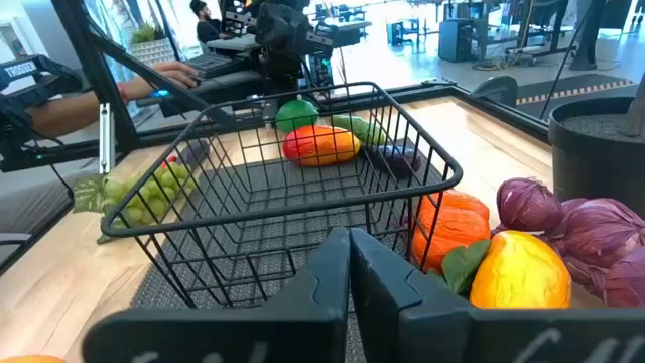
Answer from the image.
Please say whether the yellow fruit @ (522,277) lies to the right of the robot's hand. Yes or no? Answer: Yes
Compute the distance along the gripper's forward axis from the finger tips to the yellow fruit @ (522,277). [inches] Answer: 3.1 in
